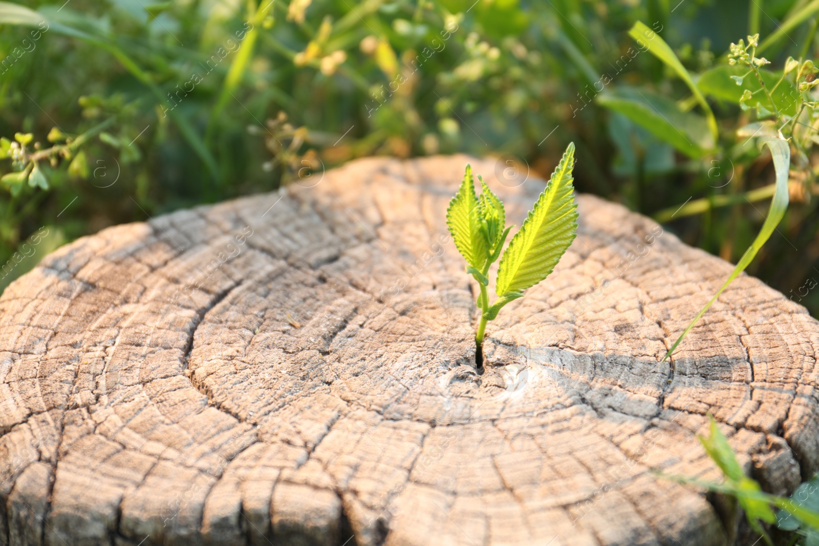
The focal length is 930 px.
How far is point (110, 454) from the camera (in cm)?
26.5
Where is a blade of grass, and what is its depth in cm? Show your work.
Location: (766, 228)
Edges: (664, 359), (789, 145)
Size in pixels = √((789 − 664)² + (359 − 145)²) = 248 px
True size ≈ 7.3 cm
Distance from the camera = focal length × true size ÷ size in pixels = 930 × 7.3 ÷ 248 = 27.4 cm
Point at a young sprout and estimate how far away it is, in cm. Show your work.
Location: (522, 248)
Edges: (476, 361), (573, 143)
Size in pixels = √((573 − 476)² + (361 − 143)²) = 239 px
True size ≈ 7.2 cm
Distance from the camera = focal length × true size ÷ size in pixels = 930 × 7.2 ÷ 239 = 28.0 cm
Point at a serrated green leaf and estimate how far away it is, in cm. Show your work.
Location: (542, 233)
Edges: (503, 296), (573, 144)
Size in pixels = √((573 − 503)² + (296 − 144)²) = 167 px
True size ≈ 5.0 cm
Distance from the camera = focal length × true size ÷ size in pixels = 930 × 5.0 ÷ 167 = 27.8 cm
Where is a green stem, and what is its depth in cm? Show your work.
Location: (481, 327)
Edges: (478, 368), (487, 267)
Size in pixels = √((487 − 478)² + (368 − 267)²) = 101 px
True size ≈ 3.2 cm
Distance from the camera = focal length × true size ÷ size in pixels = 930 × 3.2 ÷ 101 = 29.5 cm
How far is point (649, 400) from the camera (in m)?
0.278
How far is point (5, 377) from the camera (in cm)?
28.7
